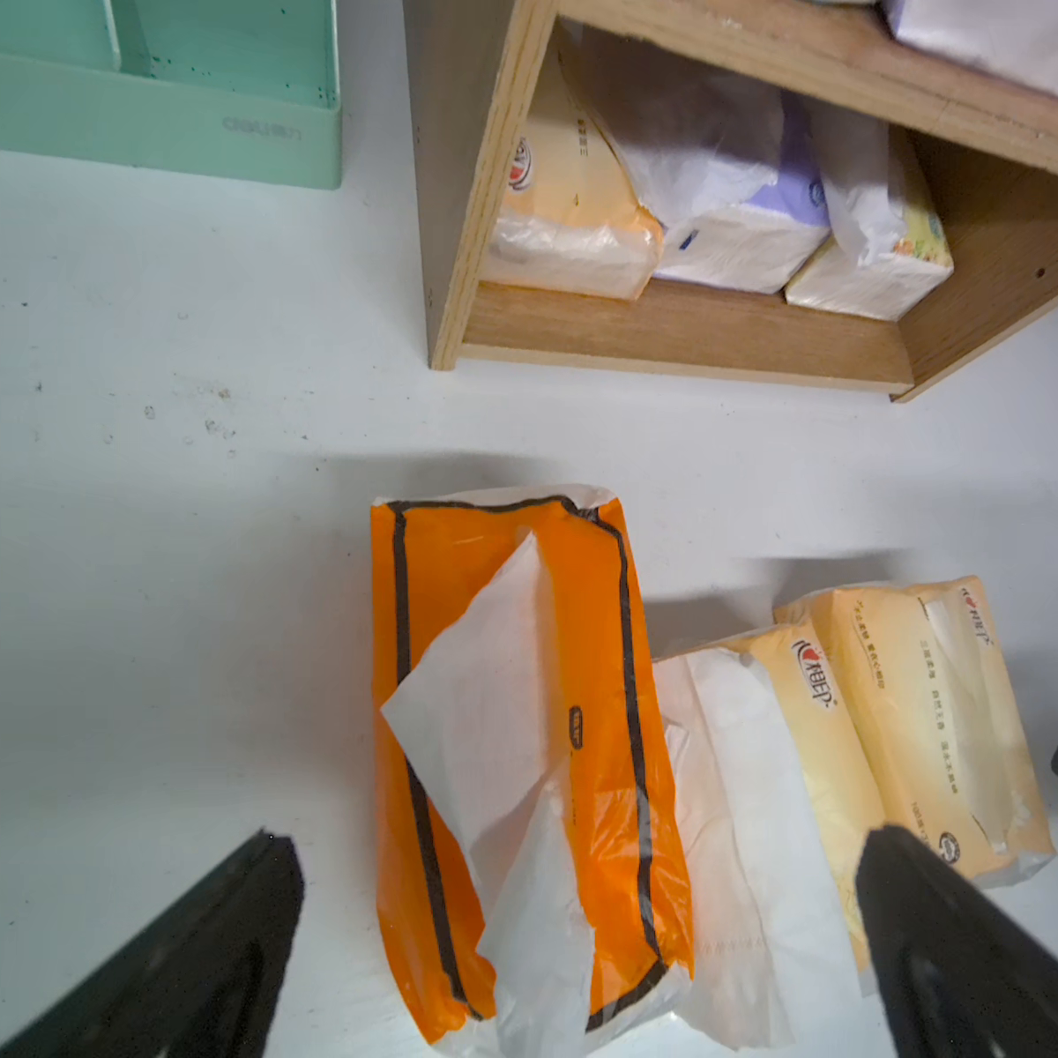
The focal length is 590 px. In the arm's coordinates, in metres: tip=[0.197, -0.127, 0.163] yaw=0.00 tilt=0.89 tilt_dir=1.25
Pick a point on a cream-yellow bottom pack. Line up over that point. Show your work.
Cream-yellow bottom pack: pixel (907, 641)
Where the gripper would land: (483, 819)
Offset right in the image ≈ 0.197 m
Offset up in the image ≈ 0.062 m
Image right, in the arm's axes = (cos(yaw), sin(yaw)) = (cos(0.00), sin(0.00)) = (1.000, 0.000)
Image up, in the arm's axes = (-sin(yaw), cos(yaw)) = (0.000, 1.000)
Move = offset right · image right + offset up · image up = 0.197 · (1.000, 0.000) + 0.062 · (0.000, 1.000) = (0.197, 0.062) m
Goal = tip + move = (0.197, -0.127) + (0.197, 0.062) = (0.394, -0.065) m
Distance to move = √(0.197² + 0.062²) = 0.207 m
Lined up before moving (within 0.02 m)? 0.207 ≥ 0.02, so no
